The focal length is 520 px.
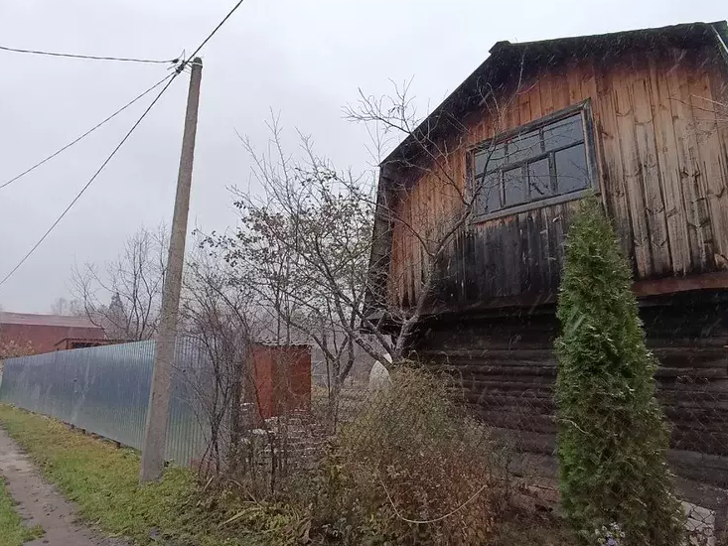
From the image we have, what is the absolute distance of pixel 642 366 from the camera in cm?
444

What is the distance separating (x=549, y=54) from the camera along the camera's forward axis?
750cm

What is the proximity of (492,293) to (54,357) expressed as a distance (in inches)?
660

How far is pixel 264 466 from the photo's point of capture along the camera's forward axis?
18.9 ft

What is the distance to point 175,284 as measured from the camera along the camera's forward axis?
284 inches

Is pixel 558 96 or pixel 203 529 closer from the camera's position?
pixel 203 529

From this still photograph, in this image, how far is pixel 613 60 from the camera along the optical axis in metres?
6.97

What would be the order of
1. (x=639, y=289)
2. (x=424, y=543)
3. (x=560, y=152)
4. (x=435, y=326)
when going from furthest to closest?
(x=435, y=326)
(x=560, y=152)
(x=639, y=289)
(x=424, y=543)

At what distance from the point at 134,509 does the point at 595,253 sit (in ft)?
19.7

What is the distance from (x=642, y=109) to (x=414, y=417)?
4.87 metres

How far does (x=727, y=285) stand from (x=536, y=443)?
9.99 ft

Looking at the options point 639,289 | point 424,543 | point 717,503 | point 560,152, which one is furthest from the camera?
point 560,152

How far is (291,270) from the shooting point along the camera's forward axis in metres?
7.16

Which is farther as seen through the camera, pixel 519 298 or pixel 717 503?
pixel 519 298

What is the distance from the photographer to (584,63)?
7.26 m

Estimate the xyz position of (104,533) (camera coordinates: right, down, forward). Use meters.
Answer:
(-2.95, 2.97, 5.62)

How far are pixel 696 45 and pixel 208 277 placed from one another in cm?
656

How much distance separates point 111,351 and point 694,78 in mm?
12460

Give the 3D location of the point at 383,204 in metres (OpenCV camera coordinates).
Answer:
(0.31, -1.13, 8.73)

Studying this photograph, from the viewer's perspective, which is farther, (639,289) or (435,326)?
(435,326)

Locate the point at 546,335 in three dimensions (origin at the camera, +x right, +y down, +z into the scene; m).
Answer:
(2.51, 0.87, 7.29)

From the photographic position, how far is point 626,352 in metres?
4.46

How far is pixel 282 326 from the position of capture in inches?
268
